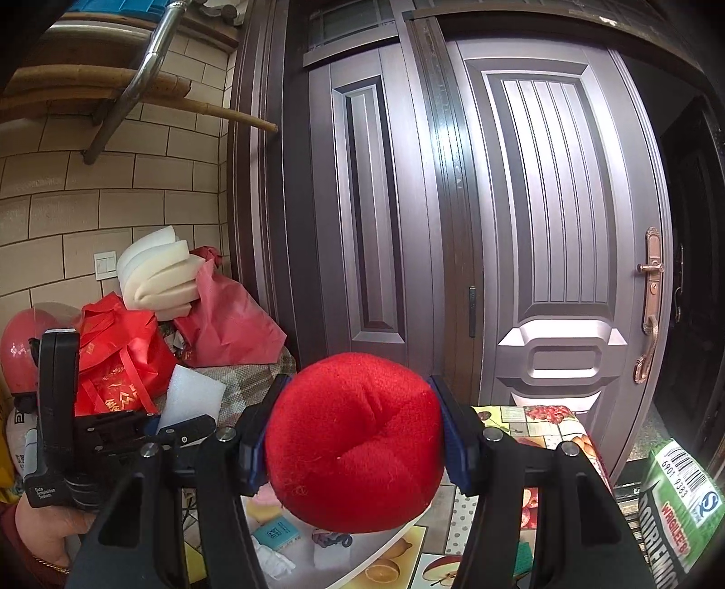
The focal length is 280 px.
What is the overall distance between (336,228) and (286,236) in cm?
20.6

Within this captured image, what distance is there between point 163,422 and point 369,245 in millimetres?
892

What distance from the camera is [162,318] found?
2.193ft

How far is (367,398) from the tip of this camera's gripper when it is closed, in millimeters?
42

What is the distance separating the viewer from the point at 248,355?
2.510 ft

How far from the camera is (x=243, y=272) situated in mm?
984

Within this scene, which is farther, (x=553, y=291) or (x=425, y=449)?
(x=553, y=291)

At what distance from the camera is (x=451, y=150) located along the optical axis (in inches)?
26.66

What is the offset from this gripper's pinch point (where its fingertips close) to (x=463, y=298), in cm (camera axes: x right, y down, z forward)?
(29.4, -6.1, 62.6)

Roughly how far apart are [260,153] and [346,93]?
433 mm

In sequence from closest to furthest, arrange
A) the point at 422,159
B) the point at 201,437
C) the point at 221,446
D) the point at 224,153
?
the point at 221,446
the point at 201,437
the point at 422,159
the point at 224,153

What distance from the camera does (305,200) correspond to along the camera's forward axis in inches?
39.23

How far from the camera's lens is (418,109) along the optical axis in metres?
0.777

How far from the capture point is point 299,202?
96.7 cm

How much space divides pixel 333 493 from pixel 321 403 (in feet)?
0.096

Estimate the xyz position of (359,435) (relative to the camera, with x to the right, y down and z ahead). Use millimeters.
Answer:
(0, 40, 81)

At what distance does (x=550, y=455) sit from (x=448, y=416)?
1.55 inches

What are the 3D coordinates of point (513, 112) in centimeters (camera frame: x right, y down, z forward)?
(52.2, -66.0, 66.5)

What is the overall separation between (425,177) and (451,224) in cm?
22.4

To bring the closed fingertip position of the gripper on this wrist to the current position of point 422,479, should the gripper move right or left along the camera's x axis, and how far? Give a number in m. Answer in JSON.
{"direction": "right", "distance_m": 0.019}

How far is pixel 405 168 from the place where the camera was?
2.826 ft

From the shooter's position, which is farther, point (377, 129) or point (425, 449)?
point (377, 129)

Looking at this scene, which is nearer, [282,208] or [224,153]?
[282,208]

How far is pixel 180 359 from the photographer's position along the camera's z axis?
2.381ft

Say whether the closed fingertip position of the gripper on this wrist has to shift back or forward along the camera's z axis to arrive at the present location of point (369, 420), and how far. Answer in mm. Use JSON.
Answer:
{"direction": "back", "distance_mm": 45}

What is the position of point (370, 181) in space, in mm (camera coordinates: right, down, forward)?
(40, -449, 934)

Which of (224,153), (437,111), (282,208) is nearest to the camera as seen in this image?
(437,111)
